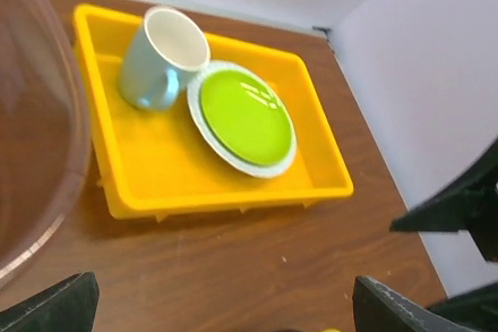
The mug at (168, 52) sits toward which compass direction, west or east, if this photo was taken with the camera level and looking south?
east
Facing the same way as the lens, would the mug be off to your right or left?
left
